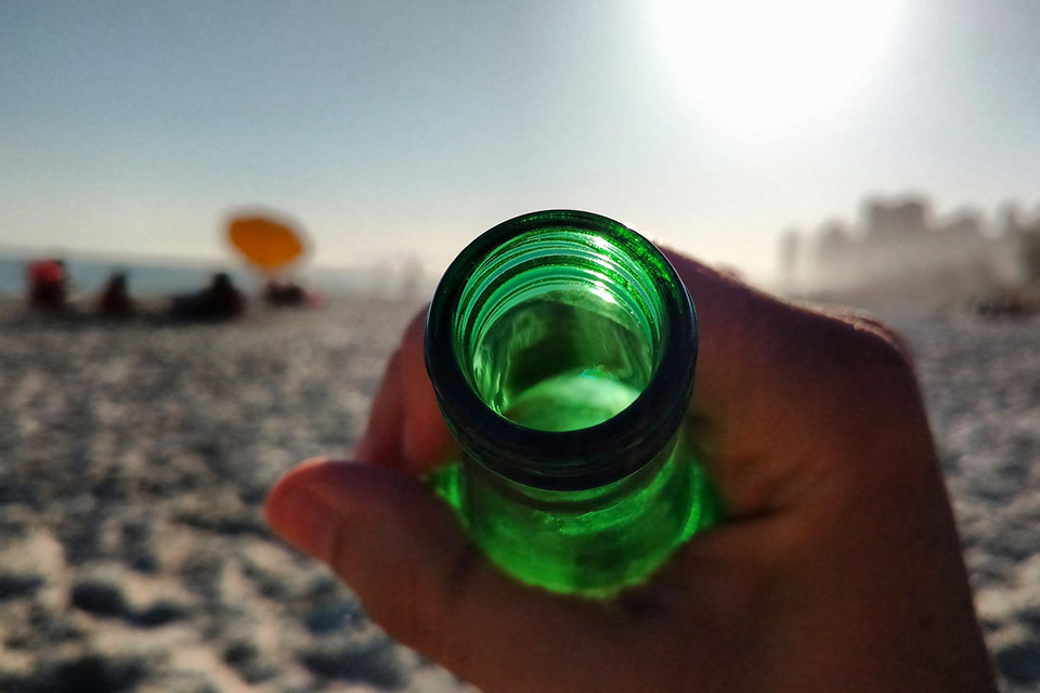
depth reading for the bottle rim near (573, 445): 0.067m
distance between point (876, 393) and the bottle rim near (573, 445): 0.053m
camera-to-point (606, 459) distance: 0.067m
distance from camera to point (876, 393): 0.098m
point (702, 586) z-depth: 0.096m
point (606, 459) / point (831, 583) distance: 0.046m
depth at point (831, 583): 0.093m
